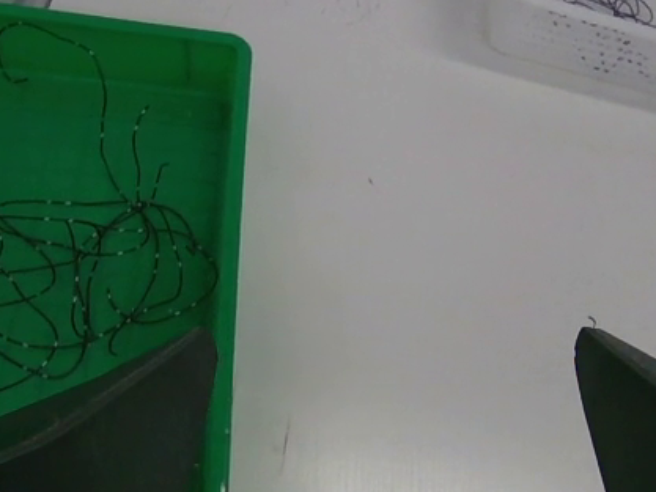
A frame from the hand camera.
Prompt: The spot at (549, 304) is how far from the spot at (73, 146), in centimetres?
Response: 41.0

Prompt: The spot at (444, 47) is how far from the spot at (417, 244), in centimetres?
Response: 22.5

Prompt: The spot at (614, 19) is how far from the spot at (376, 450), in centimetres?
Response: 42.2

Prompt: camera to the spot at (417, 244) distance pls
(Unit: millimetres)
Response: 519

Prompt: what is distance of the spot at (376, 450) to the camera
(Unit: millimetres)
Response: 443

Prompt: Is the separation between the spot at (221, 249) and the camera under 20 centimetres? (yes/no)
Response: no

